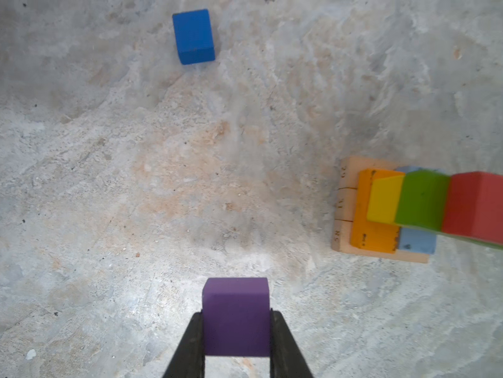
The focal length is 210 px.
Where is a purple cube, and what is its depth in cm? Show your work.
Position in the image: (235, 298)
Edges: (203, 317), (269, 317)
Apparent size = 269 - 203 = 66 px
True size ≈ 2.9 cm
Depth = focal length * true size / apparent size = 210 * 2.9 / 66 = 9.2 cm
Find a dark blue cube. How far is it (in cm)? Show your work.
Position in the image: (191, 22)
Edges: (175, 39), (212, 34)
Apparent size = sqrt((212 - 175)^2 + (39 - 34)^2) = 37 px
True size ≈ 2.9 cm
Depth = focal length * true size / apparent size = 210 * 2.9 / 37 = 16.5 cm
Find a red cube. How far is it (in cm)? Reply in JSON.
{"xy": [480, 196], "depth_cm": 10.0}
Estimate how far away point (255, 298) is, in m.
0.09
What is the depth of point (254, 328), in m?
0.09
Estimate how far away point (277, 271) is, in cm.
18.4
